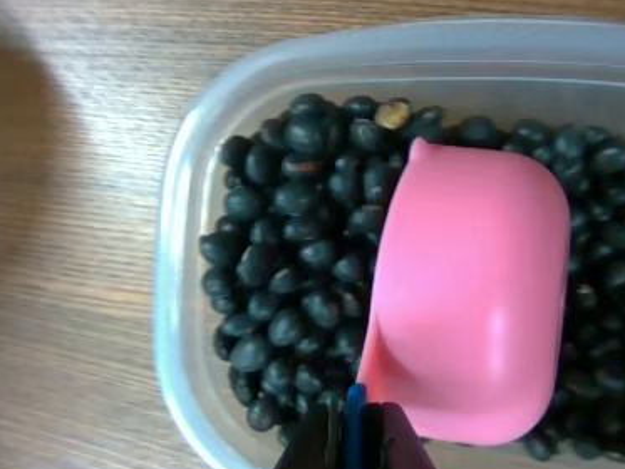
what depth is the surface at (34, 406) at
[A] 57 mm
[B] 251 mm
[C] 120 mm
[B]
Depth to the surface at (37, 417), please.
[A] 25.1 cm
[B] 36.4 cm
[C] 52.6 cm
[A]
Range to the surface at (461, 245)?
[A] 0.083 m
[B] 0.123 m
[B]
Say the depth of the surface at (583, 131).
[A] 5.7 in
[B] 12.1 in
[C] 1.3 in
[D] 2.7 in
[A]
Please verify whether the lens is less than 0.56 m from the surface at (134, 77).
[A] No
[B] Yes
[B]
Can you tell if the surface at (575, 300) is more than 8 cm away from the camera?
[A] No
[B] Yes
[B]
